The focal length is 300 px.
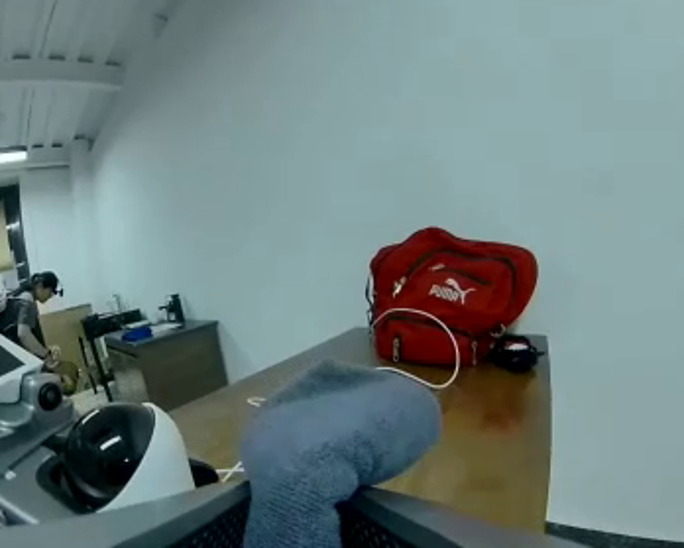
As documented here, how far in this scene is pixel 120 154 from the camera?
83.32 inches

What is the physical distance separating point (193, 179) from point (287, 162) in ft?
2.322

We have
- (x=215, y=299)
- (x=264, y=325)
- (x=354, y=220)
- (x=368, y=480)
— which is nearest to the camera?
(x=368, y=480)

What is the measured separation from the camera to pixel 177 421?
1.433 feet

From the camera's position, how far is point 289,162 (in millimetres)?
1138

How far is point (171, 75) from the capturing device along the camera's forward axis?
61.72 inches

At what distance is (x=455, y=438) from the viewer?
0.338 metres

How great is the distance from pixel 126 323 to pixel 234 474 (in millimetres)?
2378

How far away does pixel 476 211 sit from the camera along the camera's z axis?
2.614 ft

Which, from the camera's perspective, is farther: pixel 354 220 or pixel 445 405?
pixel 354 220

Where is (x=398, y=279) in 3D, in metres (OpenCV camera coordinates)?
(0.131, 0.012, 0.707)

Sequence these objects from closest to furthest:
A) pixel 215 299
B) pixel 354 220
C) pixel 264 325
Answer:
pixel 354 220, pixel 264 325, pixel 215 299

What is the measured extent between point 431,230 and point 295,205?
57.4 cm

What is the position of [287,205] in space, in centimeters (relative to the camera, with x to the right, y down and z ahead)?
(-20.5, -27.2, 116.6)

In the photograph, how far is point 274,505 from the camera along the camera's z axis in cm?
6.6

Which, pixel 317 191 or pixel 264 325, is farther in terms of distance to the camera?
pixel 264 325

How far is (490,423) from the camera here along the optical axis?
36.5cm

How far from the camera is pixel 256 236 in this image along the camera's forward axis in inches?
50.75

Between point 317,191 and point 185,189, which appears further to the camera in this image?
point 185,189

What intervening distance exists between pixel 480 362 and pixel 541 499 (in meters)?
0.395

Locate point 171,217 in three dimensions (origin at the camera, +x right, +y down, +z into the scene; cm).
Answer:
(-103.1, -39.1, 169.4)

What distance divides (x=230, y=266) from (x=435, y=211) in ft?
3.235

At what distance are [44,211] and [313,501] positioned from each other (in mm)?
4287
